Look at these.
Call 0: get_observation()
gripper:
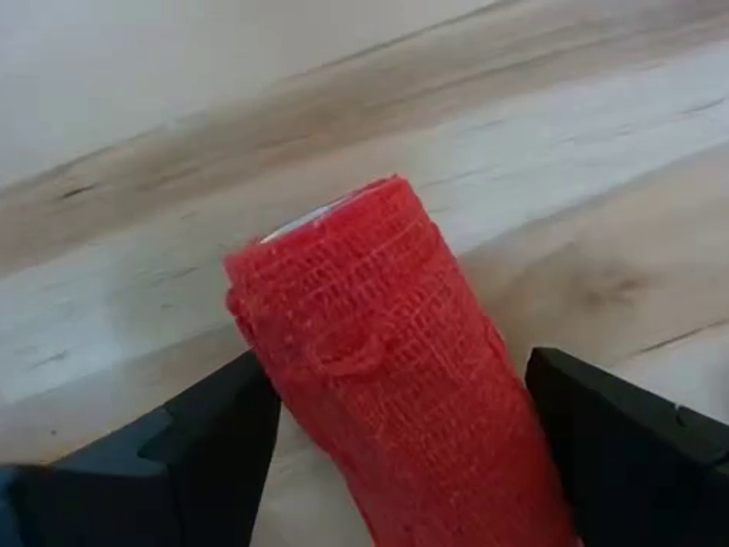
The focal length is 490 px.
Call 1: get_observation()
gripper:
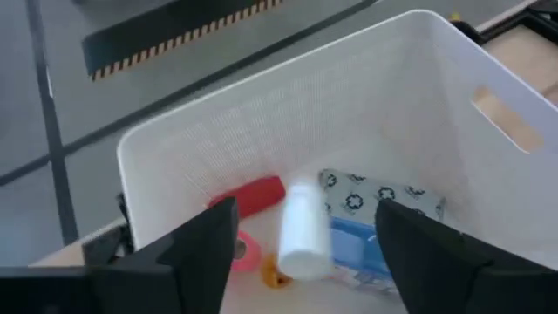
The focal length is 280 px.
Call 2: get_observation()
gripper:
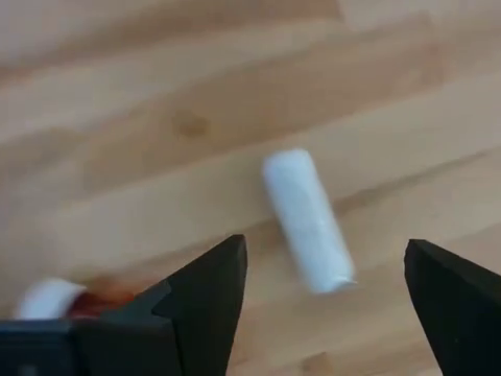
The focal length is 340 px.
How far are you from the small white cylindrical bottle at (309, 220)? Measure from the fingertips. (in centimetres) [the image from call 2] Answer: ~7.7 centimetres
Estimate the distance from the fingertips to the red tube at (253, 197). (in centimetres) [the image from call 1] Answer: ~31.3 centimetres
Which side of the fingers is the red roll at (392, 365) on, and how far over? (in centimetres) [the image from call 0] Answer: left 0.5 centimetres
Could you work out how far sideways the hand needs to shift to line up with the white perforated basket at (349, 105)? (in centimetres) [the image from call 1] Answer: right 8.5 centimetres
